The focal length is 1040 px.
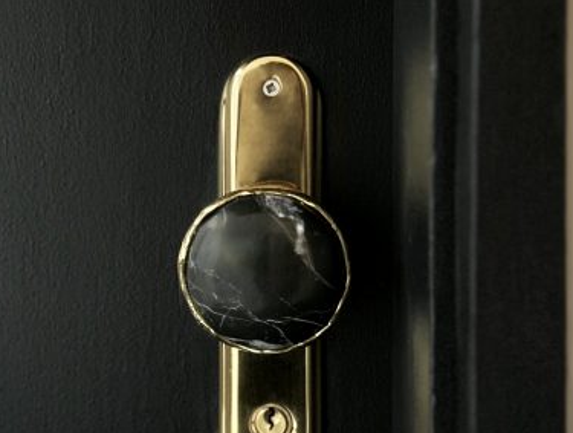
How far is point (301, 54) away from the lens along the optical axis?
0.52 meters

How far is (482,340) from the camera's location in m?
0.40

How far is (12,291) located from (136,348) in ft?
0.22

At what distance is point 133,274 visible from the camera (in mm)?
520

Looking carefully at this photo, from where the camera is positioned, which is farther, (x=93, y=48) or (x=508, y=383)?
(x=93, y=48)

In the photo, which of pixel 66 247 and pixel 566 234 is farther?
pixel 66 247

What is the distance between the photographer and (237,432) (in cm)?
51

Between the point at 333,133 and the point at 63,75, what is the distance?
0.45ft

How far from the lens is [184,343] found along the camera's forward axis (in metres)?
0.52

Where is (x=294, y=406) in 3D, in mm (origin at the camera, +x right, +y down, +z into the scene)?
(4, 94, 516)

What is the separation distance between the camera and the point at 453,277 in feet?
1.36

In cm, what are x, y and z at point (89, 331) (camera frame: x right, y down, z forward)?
(-10, 6, 52)

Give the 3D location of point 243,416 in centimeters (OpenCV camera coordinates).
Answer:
(-2, 10, 51)

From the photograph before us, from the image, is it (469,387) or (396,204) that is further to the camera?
(396,204)

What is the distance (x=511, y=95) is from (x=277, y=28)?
0.53 feet

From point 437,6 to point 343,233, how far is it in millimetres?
137

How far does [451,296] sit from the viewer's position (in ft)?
1.36

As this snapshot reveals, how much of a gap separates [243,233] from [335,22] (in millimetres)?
126

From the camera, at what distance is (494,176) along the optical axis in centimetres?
40

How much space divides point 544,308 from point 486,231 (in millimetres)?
38

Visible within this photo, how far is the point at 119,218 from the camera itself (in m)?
0.52
